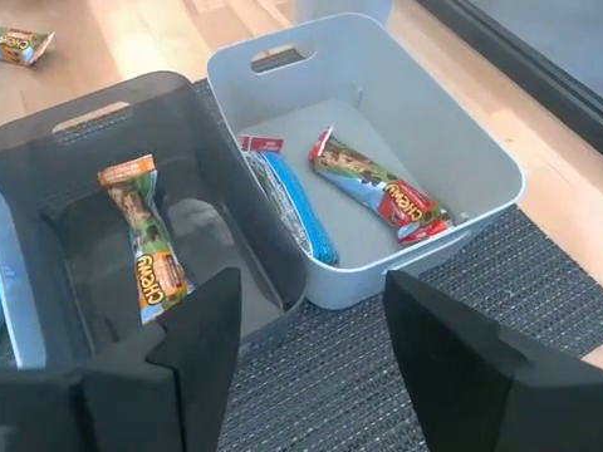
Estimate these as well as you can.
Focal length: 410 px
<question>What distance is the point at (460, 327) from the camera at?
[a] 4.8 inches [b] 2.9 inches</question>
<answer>b</answer>
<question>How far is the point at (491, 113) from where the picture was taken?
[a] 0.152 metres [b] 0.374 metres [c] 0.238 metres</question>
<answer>b</answer>
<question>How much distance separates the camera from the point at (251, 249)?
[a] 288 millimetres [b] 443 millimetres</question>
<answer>a</answer>
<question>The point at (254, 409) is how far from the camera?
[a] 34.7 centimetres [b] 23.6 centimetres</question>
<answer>b</answer>
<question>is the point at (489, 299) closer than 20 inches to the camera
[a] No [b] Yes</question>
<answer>b</answer>
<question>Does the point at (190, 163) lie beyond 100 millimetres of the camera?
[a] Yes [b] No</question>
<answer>a</answer>
